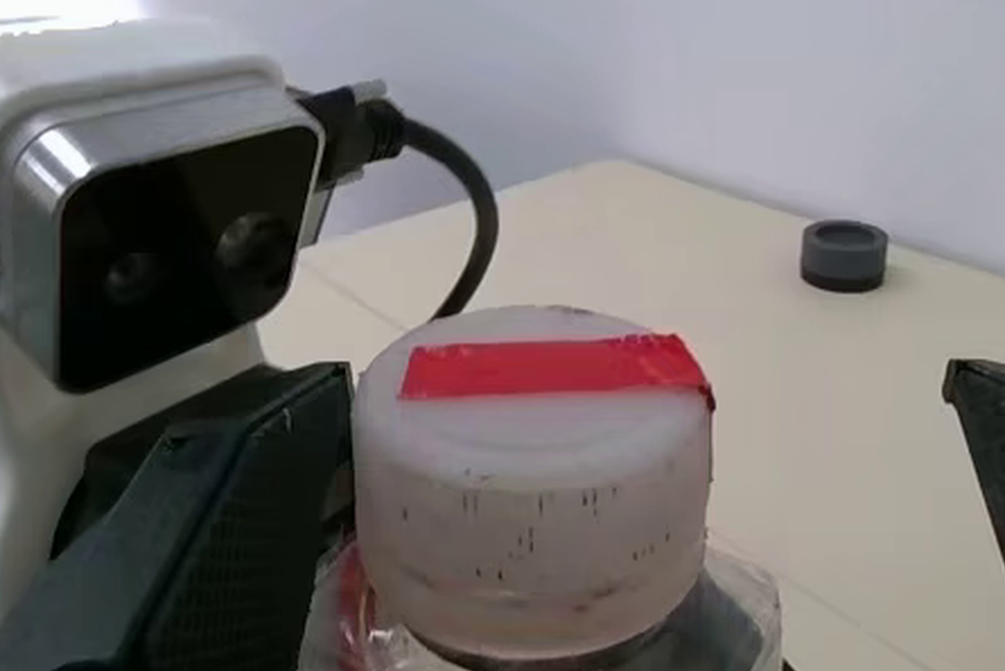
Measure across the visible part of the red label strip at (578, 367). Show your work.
Actual size ≈ 3.4 cm
Edges: (410, 363), (701, 371)
Size in pixels = sqrt((701 - 410)^2 + (371 - 363)^2) = 291 px
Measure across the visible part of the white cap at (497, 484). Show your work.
Actual size ≈ 3.9 cm
Edges: (357, 484), (708, 484)
Size in pixels = 708 - 357 = 351 px
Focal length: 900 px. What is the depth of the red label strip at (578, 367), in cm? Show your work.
Depth = focal length * actual size / size in pixels = 900 * 3.4 / 291 = 10.5 cm
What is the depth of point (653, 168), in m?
0.90
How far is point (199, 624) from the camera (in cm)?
6.5
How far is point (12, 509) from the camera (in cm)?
13.6
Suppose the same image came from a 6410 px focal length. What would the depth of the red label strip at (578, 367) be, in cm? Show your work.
Depth = focal length * actual size / size in pixels = 6410 * 3.4 / 291 = 74.9 cm
